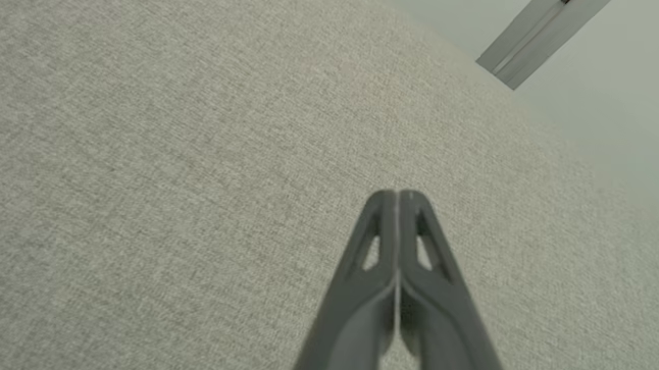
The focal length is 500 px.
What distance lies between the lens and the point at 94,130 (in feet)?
0.622

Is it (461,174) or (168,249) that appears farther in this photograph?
(461,174)

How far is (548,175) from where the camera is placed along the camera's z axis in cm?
34.6

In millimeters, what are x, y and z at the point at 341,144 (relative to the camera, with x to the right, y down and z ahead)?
(7, -20, 249)

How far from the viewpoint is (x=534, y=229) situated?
11.40 inches

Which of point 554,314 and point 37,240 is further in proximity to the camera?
point 554,314

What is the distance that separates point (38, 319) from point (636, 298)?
324mm

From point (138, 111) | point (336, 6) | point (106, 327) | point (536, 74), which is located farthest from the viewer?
point (536, 74)

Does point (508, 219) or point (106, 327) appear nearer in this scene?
point (106, 327)

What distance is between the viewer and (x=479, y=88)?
38.3 cm

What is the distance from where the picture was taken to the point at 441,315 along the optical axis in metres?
0.072

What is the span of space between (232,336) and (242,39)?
154 mm

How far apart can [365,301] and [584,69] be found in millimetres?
742

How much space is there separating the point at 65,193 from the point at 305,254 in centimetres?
8.6

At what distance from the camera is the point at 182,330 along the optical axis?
0.542 feet

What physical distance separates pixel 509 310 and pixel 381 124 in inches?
4.69

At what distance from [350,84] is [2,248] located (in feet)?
0.605

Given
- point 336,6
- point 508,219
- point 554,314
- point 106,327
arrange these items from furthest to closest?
point 336,6, point 508,219, point 554,314, point 106,327

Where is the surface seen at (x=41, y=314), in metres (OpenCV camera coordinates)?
(-0.082, 0.037, 0.151)

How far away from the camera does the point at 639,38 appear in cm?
64.1

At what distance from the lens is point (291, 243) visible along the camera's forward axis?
201 millimetres

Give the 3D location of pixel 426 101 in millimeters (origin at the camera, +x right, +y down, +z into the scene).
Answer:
(64, -54, 317)

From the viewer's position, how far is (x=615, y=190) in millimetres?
406
